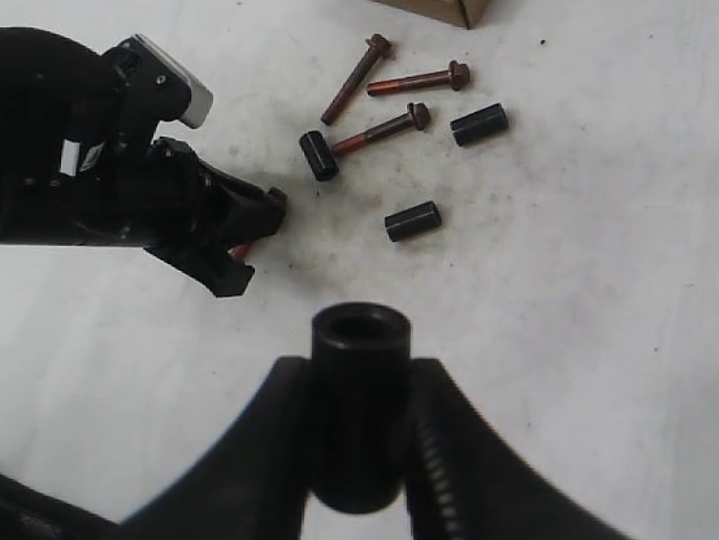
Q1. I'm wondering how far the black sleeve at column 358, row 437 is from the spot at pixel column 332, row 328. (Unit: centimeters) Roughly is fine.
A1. 2

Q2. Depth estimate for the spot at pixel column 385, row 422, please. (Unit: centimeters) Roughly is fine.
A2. 11

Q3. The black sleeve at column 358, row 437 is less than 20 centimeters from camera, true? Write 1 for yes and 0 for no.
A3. 1

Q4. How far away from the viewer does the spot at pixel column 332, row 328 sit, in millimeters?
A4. 114

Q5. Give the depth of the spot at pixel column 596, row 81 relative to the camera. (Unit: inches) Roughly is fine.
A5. 15

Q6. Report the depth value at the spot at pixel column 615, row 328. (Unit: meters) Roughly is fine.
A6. 0.36

